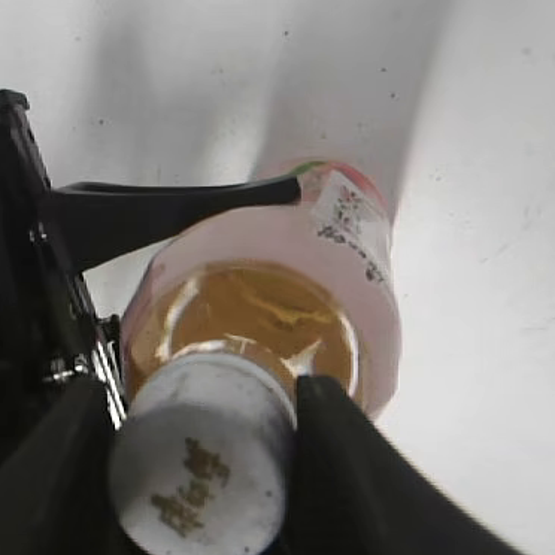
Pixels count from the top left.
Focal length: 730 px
(1) How far left or right of the fingertips is the bottle? In mm, please. Roughly is fine. Spell it out.
Solution: right eleven millimetres
(2) In this image, how far are the gripper's fingertips from the white cap? In mm, please. Roughly is fine. Spell it out.
Solution: nineteen millimetres
(3) How far in front of the end effector tip, along its axis, is the bottle? In mm, please. Roughly is fine. Spell it out.
Solution: twenty-three millimetres
